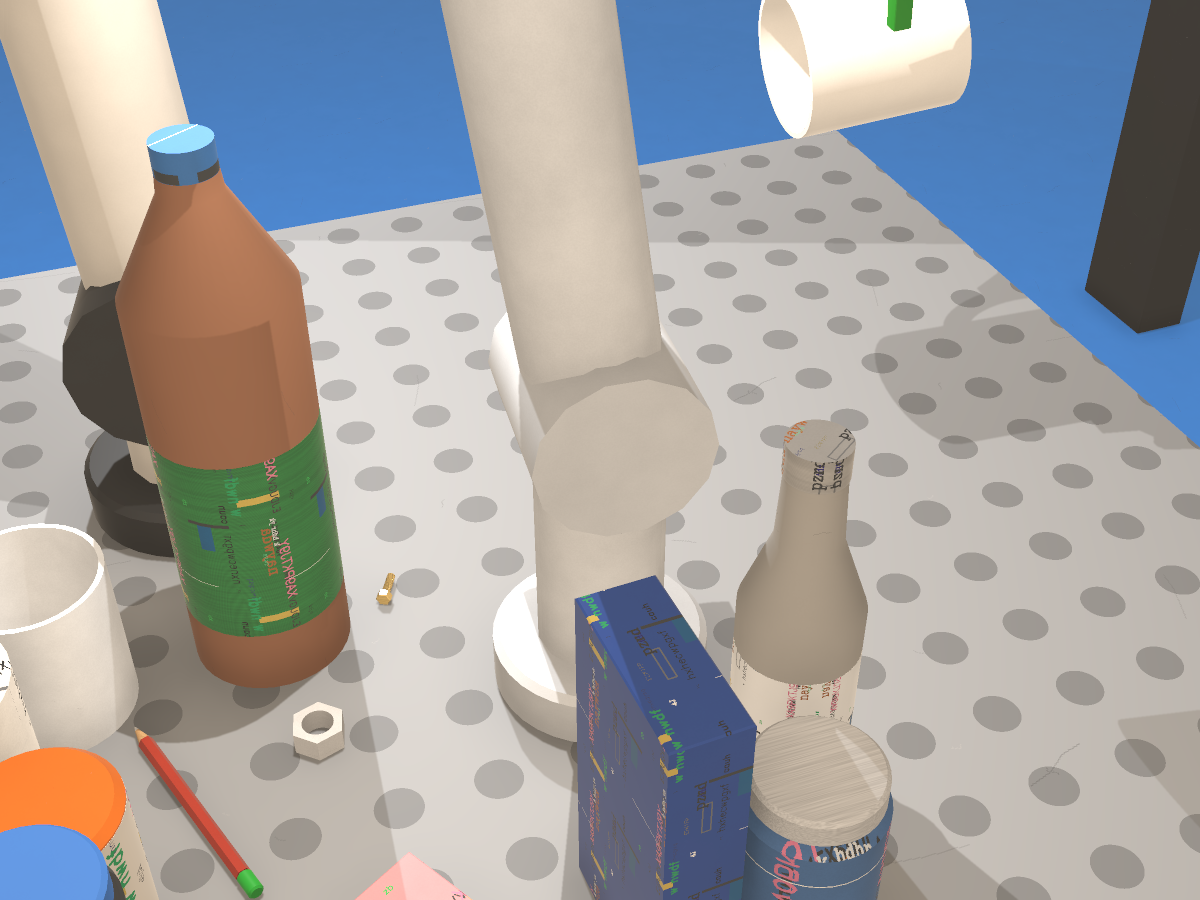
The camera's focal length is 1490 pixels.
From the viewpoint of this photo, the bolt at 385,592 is 88 cm away.
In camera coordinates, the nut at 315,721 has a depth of 80 cm.
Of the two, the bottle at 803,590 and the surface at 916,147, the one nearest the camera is the bottle at 803,590.
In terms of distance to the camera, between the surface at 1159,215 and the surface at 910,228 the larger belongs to the surface at 1159,215.
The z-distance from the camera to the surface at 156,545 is 90 cm.
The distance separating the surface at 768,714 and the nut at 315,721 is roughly 26 cm.
